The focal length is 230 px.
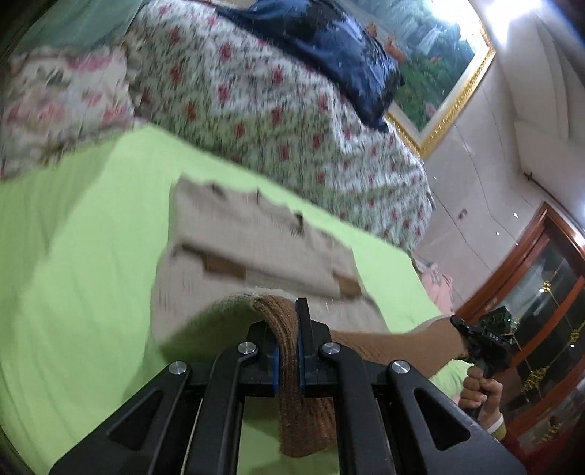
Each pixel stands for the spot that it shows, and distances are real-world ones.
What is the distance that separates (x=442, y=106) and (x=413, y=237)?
2.612ft

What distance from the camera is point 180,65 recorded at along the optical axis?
0.401 m

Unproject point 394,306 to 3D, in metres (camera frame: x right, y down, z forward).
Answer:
(0.315, 0.186, 0.619)

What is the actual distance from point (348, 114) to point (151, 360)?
80.0 centimetres

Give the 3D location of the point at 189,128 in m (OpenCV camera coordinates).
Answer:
(-0.278, -0.320, 0.518)

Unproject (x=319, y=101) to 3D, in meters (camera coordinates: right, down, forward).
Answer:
(0.082, -0.414, 0.552)

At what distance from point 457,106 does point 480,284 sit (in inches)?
81.72

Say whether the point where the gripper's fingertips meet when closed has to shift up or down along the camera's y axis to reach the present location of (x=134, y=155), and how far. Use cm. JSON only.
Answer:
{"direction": "up", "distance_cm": 22.7}

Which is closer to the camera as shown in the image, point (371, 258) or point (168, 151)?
point (168, 151)

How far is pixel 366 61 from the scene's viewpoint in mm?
553

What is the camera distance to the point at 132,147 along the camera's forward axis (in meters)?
0.374

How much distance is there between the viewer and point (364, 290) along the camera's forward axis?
57.3cm

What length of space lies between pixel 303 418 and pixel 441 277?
222.6 centimetres

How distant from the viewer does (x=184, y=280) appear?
0.970 ft

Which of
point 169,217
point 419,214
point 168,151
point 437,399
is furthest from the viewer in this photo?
point 419,214

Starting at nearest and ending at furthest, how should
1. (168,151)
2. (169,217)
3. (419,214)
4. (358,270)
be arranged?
(169,217)
(168,151)
(358,270)
(419,214)

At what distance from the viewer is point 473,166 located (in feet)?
3.946

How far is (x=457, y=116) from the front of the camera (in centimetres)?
88.4

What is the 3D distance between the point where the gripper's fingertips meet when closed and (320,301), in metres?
0.347

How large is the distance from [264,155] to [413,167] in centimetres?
72.6

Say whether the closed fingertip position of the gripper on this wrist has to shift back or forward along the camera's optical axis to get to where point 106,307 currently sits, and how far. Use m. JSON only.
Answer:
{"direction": "forward", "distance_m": 0.064}

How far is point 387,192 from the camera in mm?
913

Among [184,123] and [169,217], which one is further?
[184,123]

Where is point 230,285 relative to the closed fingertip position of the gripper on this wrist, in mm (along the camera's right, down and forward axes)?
(-95, 29, 216)

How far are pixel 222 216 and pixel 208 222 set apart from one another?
0.040 meters

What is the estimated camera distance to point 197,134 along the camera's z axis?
529 mm
